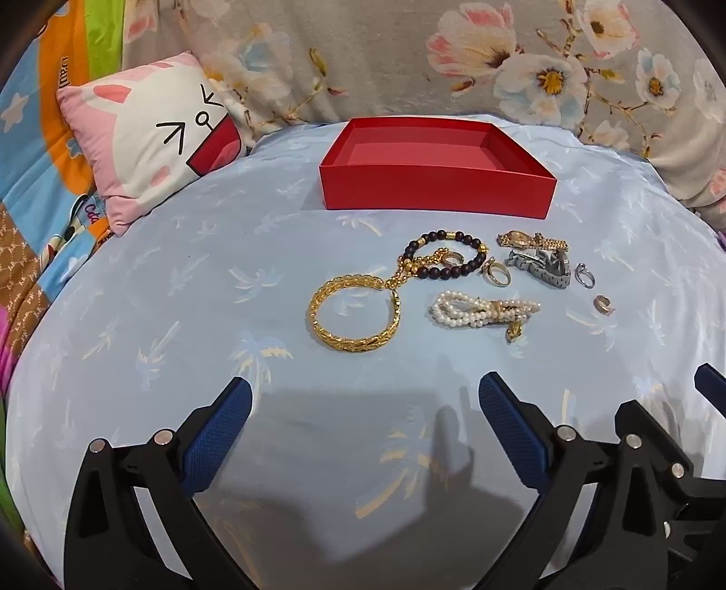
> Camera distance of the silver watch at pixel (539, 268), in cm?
18.3 cm
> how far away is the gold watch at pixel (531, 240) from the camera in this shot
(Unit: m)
0.217 m
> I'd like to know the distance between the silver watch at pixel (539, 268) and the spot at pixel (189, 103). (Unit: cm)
60.6 cm
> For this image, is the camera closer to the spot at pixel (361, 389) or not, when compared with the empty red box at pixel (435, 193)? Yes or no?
Yes
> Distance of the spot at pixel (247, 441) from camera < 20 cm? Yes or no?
Yes
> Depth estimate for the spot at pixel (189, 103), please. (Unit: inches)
14.2 in
